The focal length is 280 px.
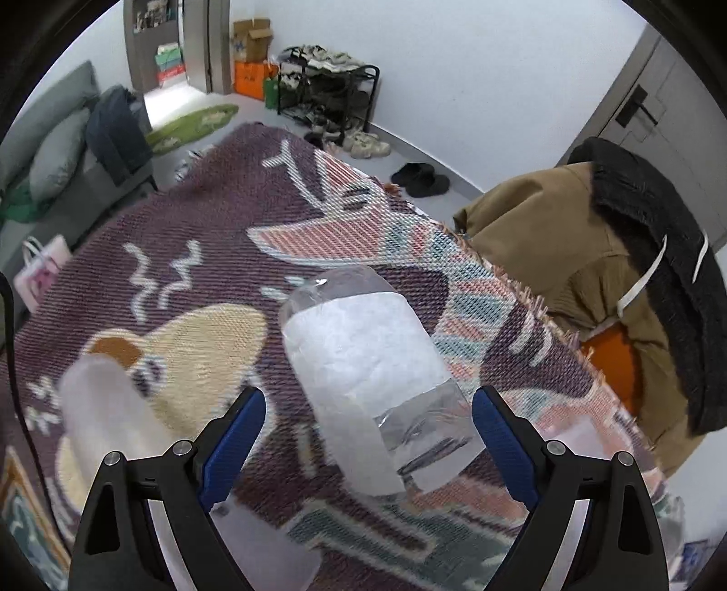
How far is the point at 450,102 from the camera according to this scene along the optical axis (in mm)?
1055

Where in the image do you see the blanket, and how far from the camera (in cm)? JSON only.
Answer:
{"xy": [205, 191], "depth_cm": 18.2}

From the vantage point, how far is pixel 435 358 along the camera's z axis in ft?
0.376

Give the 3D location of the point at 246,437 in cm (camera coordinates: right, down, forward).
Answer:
(-4.5, 4.6, 9.0)

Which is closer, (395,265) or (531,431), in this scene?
(531,431)

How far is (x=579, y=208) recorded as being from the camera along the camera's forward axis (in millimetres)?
249

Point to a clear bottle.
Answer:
[364,346]

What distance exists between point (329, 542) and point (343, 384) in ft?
0.344

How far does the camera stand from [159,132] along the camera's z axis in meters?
1.301

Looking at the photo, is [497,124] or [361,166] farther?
[361,166]

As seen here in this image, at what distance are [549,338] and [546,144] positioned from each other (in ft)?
4.200

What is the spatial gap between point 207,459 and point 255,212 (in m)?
0.177

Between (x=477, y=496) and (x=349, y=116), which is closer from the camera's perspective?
(x=477, y=496)

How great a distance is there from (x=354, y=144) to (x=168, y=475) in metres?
1.625

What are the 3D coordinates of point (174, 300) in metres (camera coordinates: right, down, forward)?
(-0.132, -0.008, 0.158)

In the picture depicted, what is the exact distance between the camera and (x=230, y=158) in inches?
7.36

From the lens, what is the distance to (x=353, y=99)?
1196mm

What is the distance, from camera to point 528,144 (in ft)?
3.168

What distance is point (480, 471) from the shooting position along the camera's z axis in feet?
0.491
